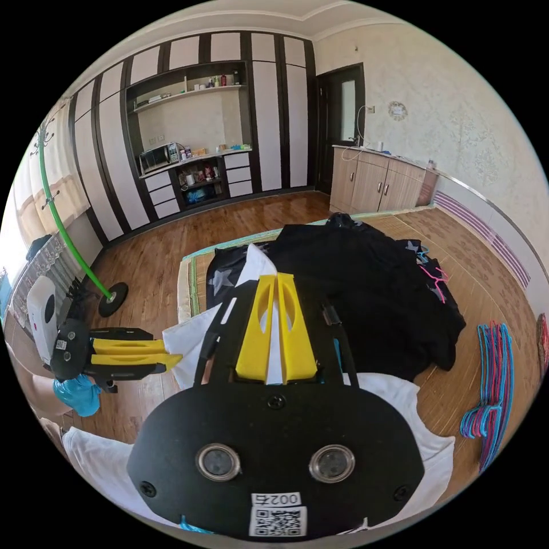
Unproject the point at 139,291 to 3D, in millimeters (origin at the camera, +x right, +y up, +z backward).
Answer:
(-1178, -113, -1088)

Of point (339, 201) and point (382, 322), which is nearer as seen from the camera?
point (382, 322)

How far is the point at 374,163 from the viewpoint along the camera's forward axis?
1.069m

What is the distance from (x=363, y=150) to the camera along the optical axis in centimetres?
109.0

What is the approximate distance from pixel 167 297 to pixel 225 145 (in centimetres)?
230.9

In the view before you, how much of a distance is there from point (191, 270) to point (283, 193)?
244.1 centimetres

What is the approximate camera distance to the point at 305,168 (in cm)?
225.0

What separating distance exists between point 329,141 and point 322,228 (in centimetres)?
233.3

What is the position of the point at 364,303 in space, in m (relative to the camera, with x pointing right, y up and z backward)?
(0.178, -0.052, -0.293)

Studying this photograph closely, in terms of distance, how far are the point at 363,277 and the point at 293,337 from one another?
1.119 ft

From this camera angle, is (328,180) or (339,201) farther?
(328,180)

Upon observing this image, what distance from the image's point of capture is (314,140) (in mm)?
1936

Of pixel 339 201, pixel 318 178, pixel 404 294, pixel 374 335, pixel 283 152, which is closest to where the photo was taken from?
pixel 374 335

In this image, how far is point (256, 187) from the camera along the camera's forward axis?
7.193ft

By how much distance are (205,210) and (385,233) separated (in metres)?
2.329

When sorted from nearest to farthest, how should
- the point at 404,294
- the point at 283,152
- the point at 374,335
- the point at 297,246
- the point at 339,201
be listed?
the point at 374,335 → the point at 404,294 → the point at 297,246 → the point at 339,201 → the point at 283,152

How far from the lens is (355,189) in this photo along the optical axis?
139.9 centimetres

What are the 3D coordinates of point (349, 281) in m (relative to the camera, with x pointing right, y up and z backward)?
(0.163, -0.006, -0.337)

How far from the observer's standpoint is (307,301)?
0.091m

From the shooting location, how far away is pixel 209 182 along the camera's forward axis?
6.433 ft

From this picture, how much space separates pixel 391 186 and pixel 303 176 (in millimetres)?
1674

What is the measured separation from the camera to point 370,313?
278 millimetres
